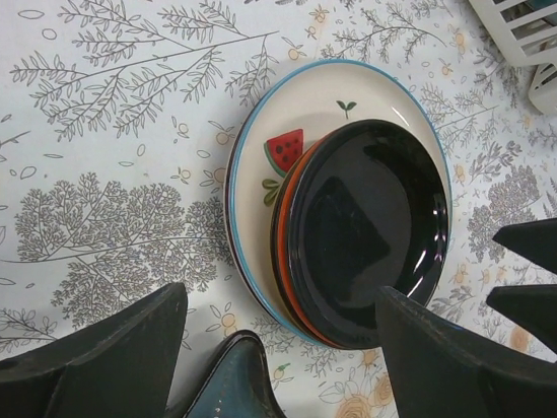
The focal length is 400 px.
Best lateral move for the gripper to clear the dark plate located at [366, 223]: left.
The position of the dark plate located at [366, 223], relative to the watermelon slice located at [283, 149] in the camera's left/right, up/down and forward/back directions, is 5.7 cm to the right, 4.8 cm down and 1.2 cm forward.
